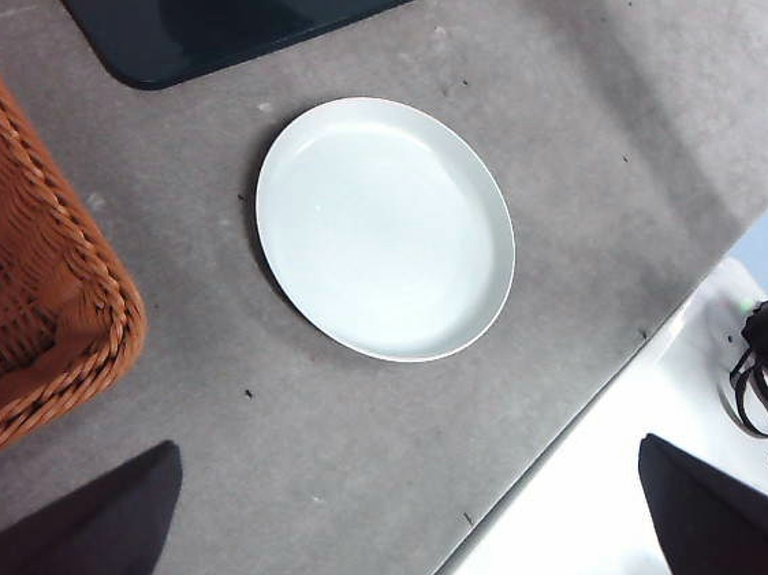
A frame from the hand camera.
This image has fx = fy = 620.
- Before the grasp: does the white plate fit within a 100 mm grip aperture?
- no
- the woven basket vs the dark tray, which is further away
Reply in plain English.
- From the camera's viewpoint, the farther of the woven basket and the dark tray is the dark tray.
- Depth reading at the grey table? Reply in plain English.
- The grey table has a depth from the camera of 528 mm.
